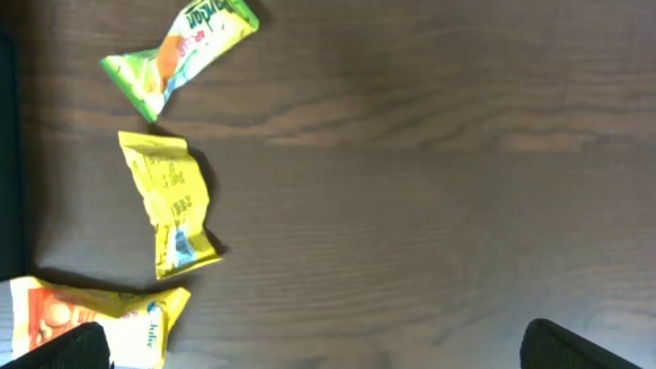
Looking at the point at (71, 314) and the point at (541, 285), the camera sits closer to the point at (71, 314).
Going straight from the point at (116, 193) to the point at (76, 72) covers 10.1 centimeters.
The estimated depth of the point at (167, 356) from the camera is 32.4 centimeters.
